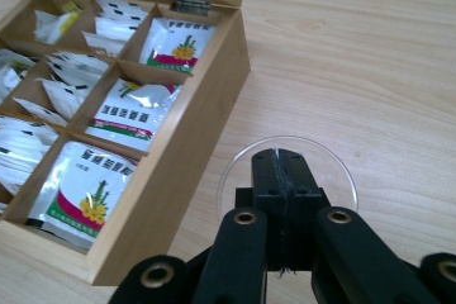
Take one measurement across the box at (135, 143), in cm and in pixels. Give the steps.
Physical size ~ 22.9 cm
Edge pixels: (34, 257), (243, 24)
Apparent size = sqrt((243 - 34)**2 + (257 - 24)**2) = 313 px
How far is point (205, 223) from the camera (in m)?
0.232
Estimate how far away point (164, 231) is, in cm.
20.9
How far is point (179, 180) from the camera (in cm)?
21.1
